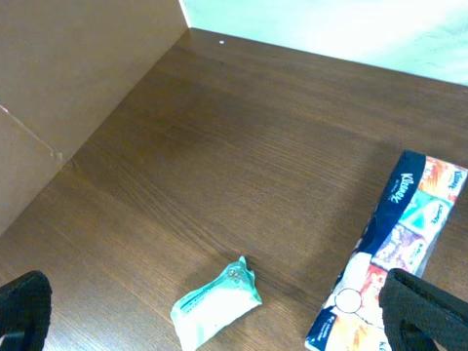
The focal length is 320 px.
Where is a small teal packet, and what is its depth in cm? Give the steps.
Position in the image: (218, 302)
Endpoints: (175, 332), (255, 277)
Size in pixels = sqrt((255 - 175)**2 + (332 - 277)**2) = 97 px
True size ~ 11.4 cm
Depth = focal length * true size / size in pixels = 320 * 11.4 / 97 = 37.6 cm
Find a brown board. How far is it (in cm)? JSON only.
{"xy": [22, 107], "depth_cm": 49.5}
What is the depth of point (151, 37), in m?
0.66
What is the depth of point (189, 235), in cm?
46.9
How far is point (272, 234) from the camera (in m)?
0.44
